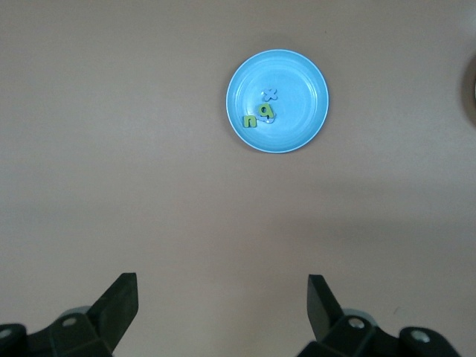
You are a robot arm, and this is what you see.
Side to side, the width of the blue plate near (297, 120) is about 201 mm.
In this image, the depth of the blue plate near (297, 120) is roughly 582 mm.
